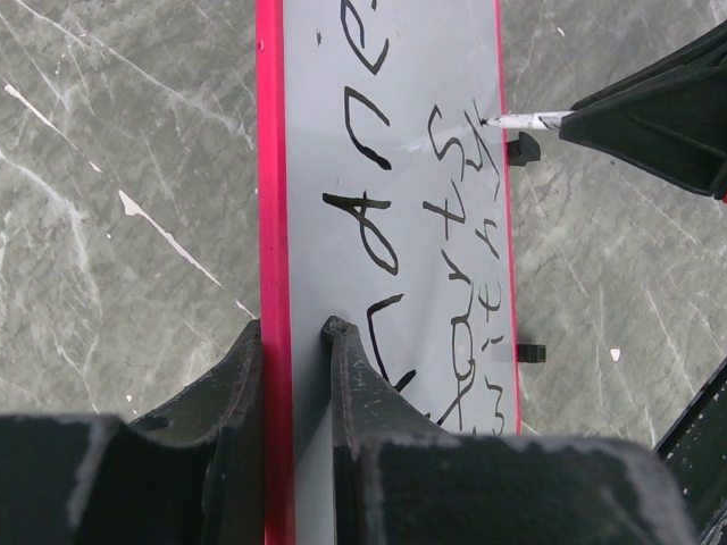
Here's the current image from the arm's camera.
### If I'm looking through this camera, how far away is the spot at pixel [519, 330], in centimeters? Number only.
38.6

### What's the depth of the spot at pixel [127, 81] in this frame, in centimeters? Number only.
34.7

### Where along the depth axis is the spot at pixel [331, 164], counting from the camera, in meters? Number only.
0.148

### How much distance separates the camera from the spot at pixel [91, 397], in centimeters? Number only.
32.7

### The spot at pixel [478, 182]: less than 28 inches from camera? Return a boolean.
true

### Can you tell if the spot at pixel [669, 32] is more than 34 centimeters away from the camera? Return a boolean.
true

